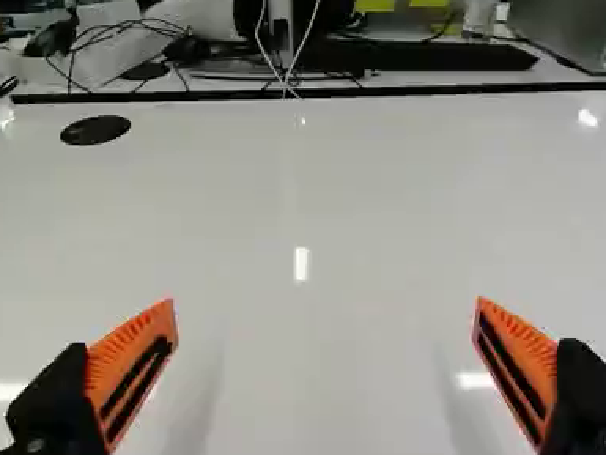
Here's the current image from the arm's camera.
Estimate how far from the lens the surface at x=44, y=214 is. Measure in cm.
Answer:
About 38.1 cm.
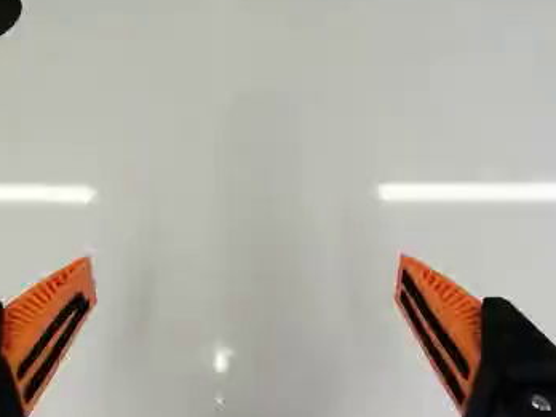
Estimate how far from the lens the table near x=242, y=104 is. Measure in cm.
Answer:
About 35.4 cm.
